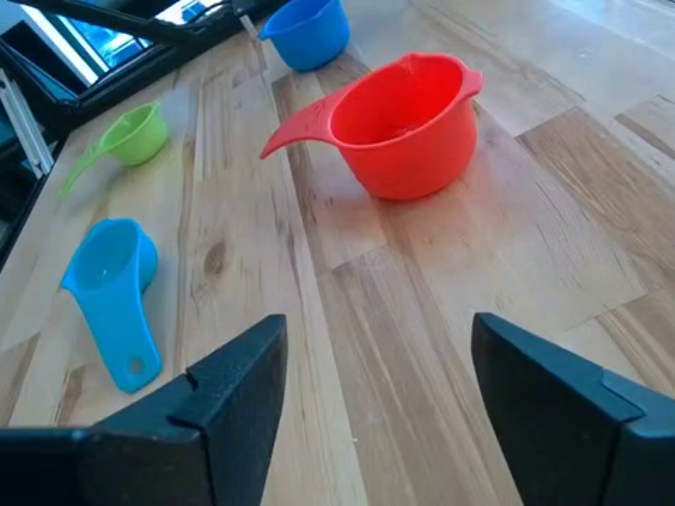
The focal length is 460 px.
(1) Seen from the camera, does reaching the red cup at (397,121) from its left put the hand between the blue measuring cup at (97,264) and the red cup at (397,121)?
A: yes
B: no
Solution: A
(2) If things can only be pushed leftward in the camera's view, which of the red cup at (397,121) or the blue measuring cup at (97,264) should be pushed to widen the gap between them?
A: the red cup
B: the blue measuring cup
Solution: B
